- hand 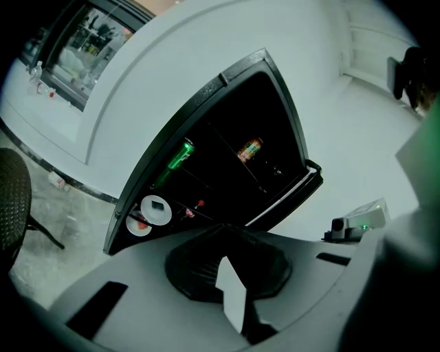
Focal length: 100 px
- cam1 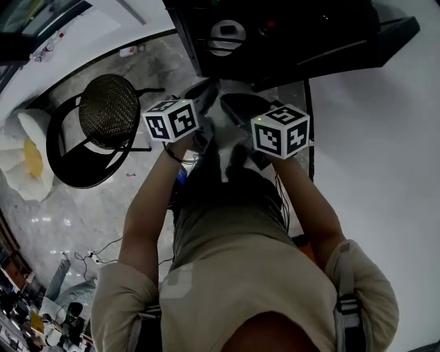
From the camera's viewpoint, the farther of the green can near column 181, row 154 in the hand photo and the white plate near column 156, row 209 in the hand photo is the white plate.
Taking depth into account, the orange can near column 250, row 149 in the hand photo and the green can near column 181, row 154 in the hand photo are 24.3 cm apart.
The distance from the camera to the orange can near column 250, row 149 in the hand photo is 36.6 cm.
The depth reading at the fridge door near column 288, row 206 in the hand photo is 28.7 cm.
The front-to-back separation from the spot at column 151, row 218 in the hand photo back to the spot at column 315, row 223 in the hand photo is 8.5 cm.
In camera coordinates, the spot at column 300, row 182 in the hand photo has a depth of 28.8 cm.
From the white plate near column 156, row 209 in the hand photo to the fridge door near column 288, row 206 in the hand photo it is 50.3 cm.
